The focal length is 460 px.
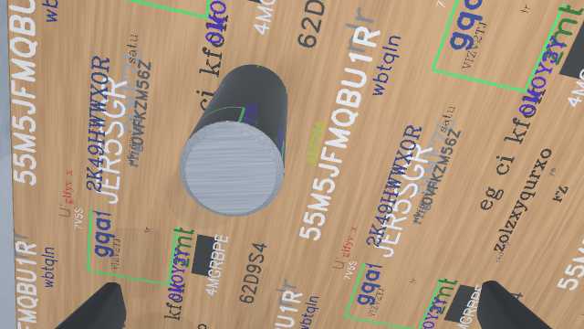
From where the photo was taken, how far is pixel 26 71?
13.59 inches

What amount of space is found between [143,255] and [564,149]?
0.363 meters

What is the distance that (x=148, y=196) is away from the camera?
38.8 centimetres

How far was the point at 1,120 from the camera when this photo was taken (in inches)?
37.40

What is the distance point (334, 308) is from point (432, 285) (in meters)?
0.092

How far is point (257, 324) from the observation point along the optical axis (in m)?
0.445

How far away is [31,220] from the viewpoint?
399 mm

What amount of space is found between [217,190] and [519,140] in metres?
0.255

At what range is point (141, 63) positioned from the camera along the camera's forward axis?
0.342 meters

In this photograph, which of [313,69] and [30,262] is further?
[30,262]

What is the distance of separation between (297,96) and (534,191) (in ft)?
0.698

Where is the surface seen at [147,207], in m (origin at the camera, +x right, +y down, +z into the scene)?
(-0.123, 0.037, 0.393)

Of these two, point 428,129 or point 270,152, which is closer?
point 270,152

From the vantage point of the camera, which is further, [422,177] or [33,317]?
[33,317]

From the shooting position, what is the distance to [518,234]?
40.1 centimetres

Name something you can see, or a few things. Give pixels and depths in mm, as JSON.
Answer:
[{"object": "can", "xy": [238, 144], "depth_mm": 224}]

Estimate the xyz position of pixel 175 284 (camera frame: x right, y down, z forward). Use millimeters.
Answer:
(-107, 110, 426)

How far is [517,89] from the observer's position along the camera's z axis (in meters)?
0.348
